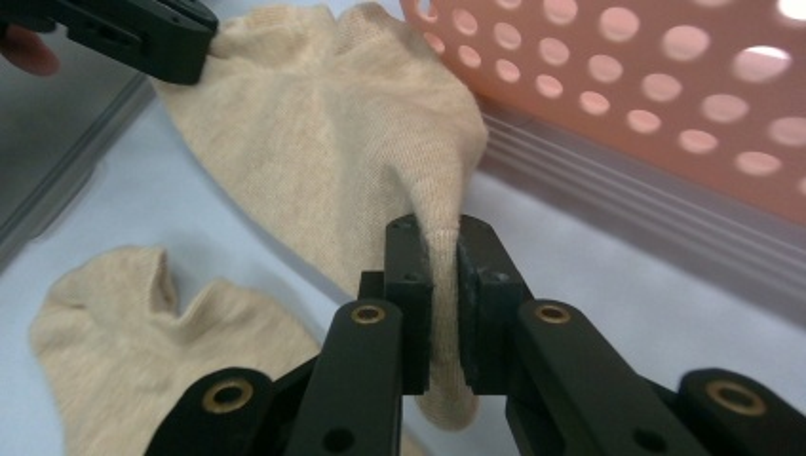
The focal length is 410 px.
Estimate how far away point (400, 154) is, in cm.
9.8
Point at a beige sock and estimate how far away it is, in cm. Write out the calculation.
Position in the image: (327, 118)
Edge pixels: (304, 259), (475, 105)
Size in the image = sqrt((475 - 304)^2 + (259 - 105)^2) = 230 px
Physical size ≈ 6.9 cm
Depth = focal length * physical size / size in the image = 410 * 6.9 / 230 = 12.3 cm
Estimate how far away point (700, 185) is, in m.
0.134
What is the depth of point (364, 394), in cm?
5.3
